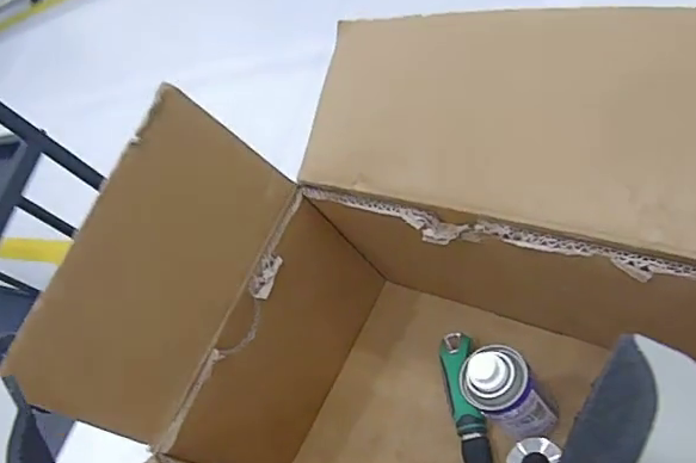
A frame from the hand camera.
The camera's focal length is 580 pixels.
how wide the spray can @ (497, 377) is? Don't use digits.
Four centimetres.
